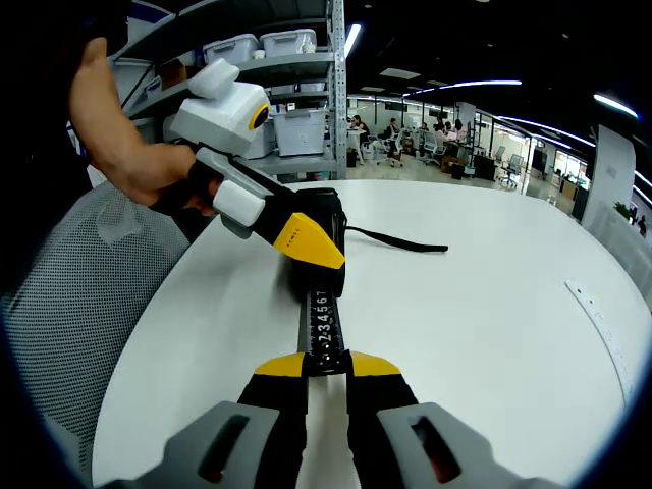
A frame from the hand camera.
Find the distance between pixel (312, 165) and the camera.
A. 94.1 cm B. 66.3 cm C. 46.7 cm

A.

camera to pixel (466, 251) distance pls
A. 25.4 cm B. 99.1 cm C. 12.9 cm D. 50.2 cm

A.

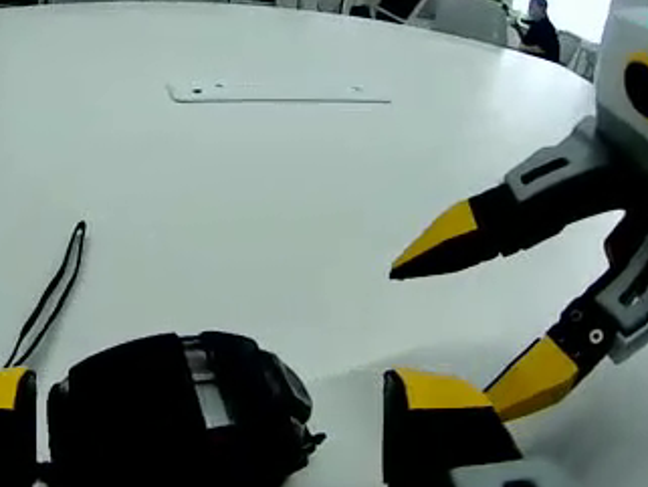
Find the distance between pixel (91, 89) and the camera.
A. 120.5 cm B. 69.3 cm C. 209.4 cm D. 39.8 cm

D.

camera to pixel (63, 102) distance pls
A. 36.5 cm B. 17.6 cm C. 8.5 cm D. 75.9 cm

A.

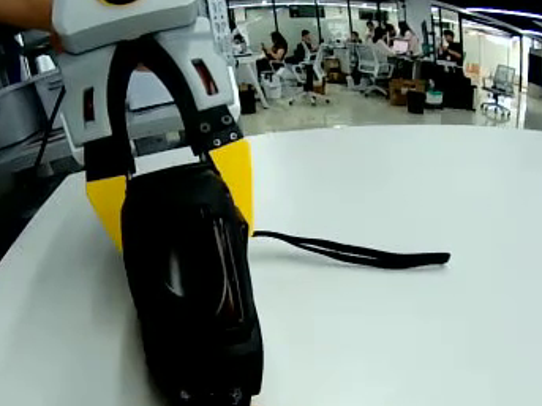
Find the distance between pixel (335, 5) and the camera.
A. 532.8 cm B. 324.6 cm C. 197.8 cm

A.

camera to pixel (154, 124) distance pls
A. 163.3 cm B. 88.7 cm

B.

